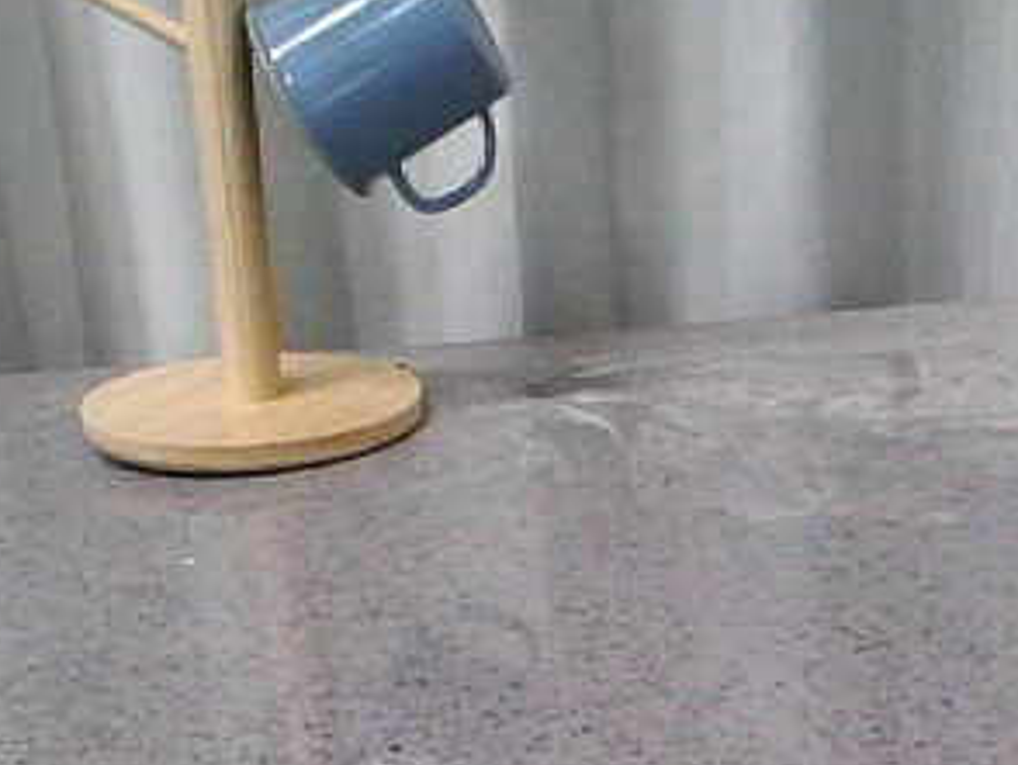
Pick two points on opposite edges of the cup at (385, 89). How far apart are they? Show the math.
Real size ≈ 6.9 cm
Opposite edges: (310, 133), (488, 32)
Size in pixels = √((488 − 310)² + (133 − 32)²) = 205 px
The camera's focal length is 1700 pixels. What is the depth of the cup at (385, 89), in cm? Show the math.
Distance from the camera = focal length × real size ÷ size in pixels = 1700 × 6.9 ÷ 205 = 57.2 cm
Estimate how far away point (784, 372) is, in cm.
69.1
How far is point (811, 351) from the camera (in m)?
0.719
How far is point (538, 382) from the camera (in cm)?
69.5
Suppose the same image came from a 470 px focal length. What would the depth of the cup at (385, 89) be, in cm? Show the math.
Distance from the camera = focal length × real size ÷ size in pixels = 470 × 6.9 ÷ 205 = 15.8 cm
